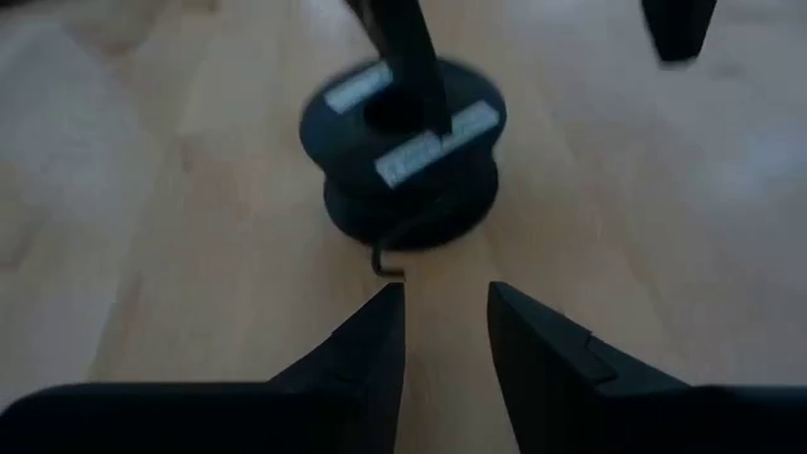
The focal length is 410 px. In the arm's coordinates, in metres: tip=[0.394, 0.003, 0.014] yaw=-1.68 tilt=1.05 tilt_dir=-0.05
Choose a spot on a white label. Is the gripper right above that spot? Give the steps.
White label: pixel (426, 149)
Where the gripper would land: (449, 327)
Gap right in the image ≈ -0.004 m
Gap up in the image ≈ 0.038 m
Image right, in the arm's axes = (cos(yaw), sin(yaw)) = (cos(-1.68), sin(-1.68)) = (-0.109, -0.994)
Image up, in the arm's axes = (-sin(yaw), cos(yaw)) = (0.994, -0.109)
Move = gap right * image right + gap up * image up = -0.004 * (-0.109, -0.994) + 0.038 * (0.994, -0.109) = (0.038, 0.000) m
Target = tip + move = (0.394, 0.003) + (0.038, 0.000) = (0.432, 0.003) m
Distance to move = sqrt(0.038^2 + 0.000^2) = 0.038 m
Lined up (within 0.02 m)? 0.038 >= 0.02, so no
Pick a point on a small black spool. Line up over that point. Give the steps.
Small black spool: pixel (401, 125)
Where the gripper would land: (449, 327)
Gap right in the image ≈ -0.012 m
Gap up in the image ≈ 0.056 m
Image right, in the arm's axes = (cos(yaw), sin(yaw)) = (cos(-1.68), sin(-1.68)) = (-0.109, -0.994)
Image up, in the arm's axes = (-sin(yaw), cos(yaw)) = (0.994, -0.109)
Move = gap right * image right + gap up * image up = -0.012 * (-0.109, -0.994) + 0.056 * (0.994, -0.109) = (0.057, 0.006) m
Target = tip + move = (0.394, 0.003) + (0.057, 0.006) = (0.451, 0.009) m
Distance to move = sqrt(0.057^2 + 0.006^2) = 0.057 m
Lined up to begin with (within 0.02 m)? 0.057 >= 0.02, so no
